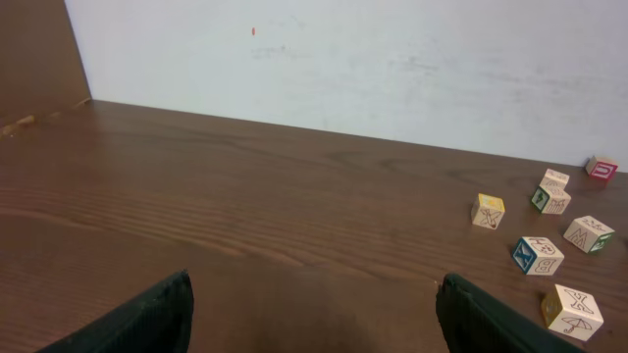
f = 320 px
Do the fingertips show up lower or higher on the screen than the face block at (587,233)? The fingertips are lower in the picture.
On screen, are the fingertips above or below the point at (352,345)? The fingertips appear above the point at (352,345) in the shot.
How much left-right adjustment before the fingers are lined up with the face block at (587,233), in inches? Approximately 12.6 inches to the right.
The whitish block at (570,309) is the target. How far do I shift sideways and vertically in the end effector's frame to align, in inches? The gripper should go 8.5 inches to the right and 5.7 inches down.
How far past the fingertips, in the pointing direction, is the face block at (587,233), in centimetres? About 23.6 centimetres along the axis.
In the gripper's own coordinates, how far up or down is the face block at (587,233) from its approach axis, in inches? The up/down offset of the face block at (587,233) from the tool axis, in the gripper's frame, is 6.0 inches down.
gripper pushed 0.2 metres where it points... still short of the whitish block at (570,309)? No
